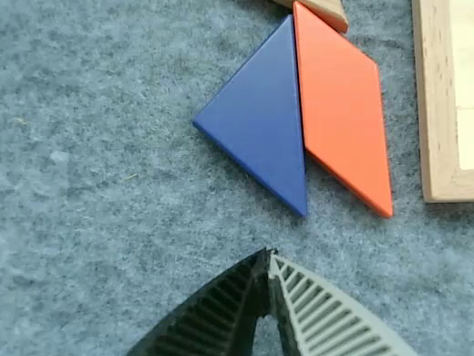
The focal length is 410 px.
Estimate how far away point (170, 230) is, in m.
0.135
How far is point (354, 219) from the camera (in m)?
0.133
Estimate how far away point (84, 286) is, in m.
0.134
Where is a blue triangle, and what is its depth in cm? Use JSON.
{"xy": [252, 119], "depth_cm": 12.7}
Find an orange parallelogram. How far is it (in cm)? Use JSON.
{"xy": [341, 100], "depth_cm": 12.8}
